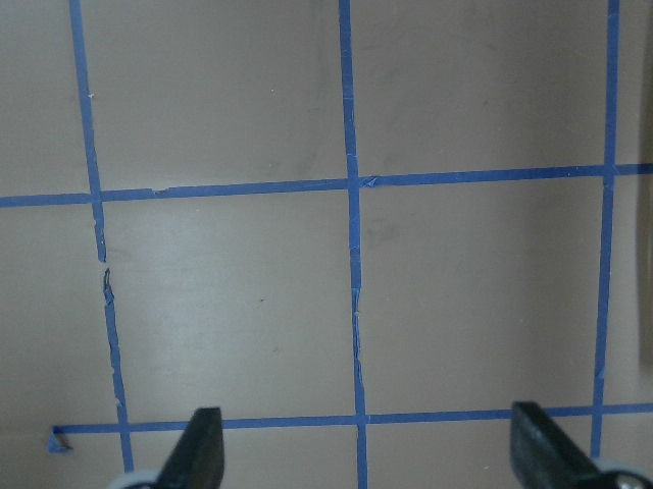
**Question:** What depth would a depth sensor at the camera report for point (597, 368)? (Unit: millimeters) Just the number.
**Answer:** 472

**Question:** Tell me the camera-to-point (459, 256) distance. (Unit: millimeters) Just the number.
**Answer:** 456

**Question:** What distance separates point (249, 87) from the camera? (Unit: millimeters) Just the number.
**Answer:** 434

